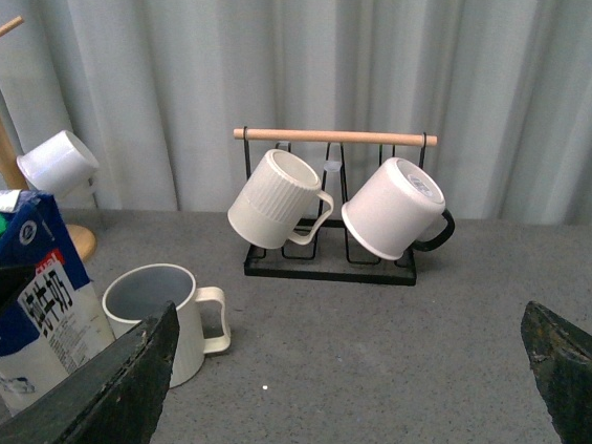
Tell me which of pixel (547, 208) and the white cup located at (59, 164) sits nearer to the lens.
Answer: the white cup located at (59, 164)
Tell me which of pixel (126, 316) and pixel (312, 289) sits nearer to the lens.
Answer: pixel (126, 316)
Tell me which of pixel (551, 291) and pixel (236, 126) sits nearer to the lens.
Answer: pixel (551, 291)
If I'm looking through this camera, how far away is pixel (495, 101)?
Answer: 58.7 centimetres
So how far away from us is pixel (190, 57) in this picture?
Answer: 58.6 centimetres
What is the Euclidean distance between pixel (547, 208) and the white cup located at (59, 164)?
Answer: 72.2 centimetres
